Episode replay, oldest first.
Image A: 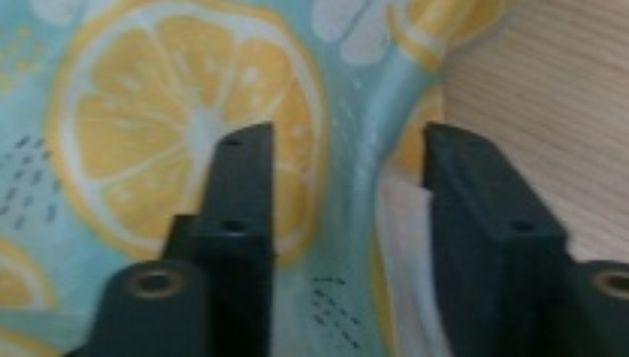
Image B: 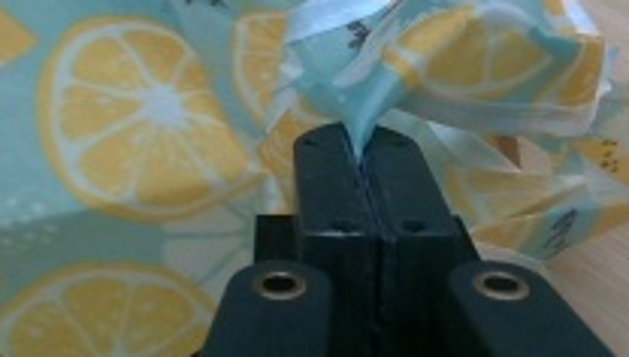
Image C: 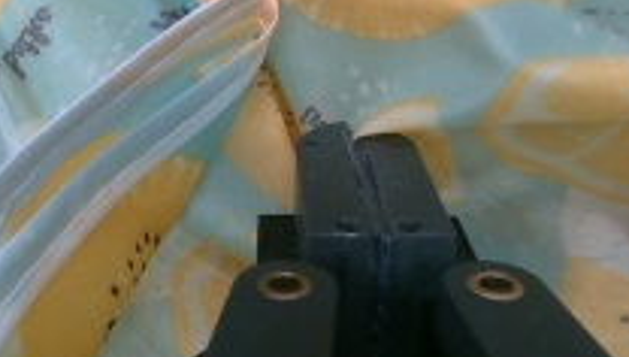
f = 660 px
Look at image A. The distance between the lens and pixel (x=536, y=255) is 7.2 cm.
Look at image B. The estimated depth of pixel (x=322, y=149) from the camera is 10.6 cm.
